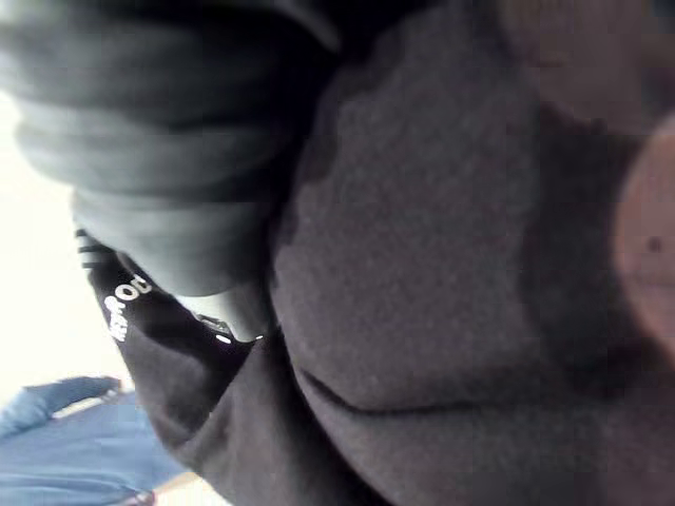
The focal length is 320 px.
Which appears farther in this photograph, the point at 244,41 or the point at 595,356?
the point at 595,356

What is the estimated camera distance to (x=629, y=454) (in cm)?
7.2

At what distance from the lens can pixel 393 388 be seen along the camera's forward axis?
65 millimetres

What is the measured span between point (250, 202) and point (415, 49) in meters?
0.041

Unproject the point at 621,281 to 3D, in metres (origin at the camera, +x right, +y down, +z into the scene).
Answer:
(0.060, 0.003, 0.065)

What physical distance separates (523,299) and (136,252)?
94mm

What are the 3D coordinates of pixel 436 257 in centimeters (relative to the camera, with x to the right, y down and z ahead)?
(2.2, -0.2, 6.5)

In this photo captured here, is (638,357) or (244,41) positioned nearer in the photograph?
(244,41)

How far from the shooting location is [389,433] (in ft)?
0.240

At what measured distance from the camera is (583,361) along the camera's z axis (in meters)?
0.082

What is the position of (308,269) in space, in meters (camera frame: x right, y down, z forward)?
(-0.005, 0.001, 0.068)

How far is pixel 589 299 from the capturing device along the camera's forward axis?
0.253ft

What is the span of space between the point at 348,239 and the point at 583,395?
0.075 metres

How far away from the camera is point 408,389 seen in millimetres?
64

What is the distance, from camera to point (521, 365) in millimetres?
83

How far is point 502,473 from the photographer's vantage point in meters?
0.066

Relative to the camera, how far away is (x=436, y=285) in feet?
0.217

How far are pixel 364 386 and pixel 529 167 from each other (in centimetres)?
5.5

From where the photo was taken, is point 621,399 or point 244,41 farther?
point 621,399

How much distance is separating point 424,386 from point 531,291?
0.120 feet

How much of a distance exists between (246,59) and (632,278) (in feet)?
0.262
